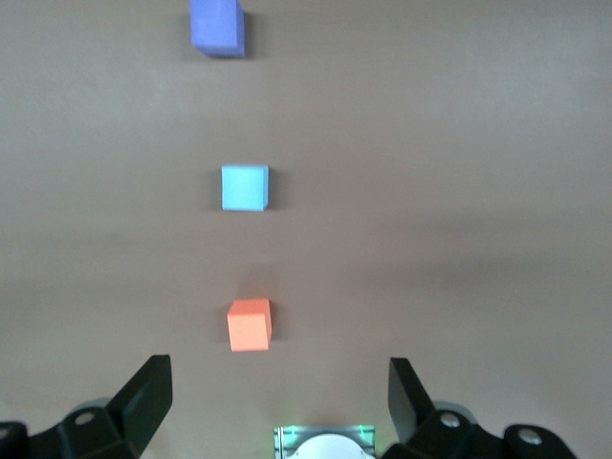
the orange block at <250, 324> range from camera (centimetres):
59.0
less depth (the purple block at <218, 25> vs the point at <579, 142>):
purple block at <218, 25>
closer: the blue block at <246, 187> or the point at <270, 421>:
blue block at <246, 187>
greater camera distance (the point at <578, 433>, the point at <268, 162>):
point at <578, 433>
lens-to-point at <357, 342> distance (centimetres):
66.4
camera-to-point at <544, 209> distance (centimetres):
60.3
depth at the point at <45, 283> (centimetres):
63.0
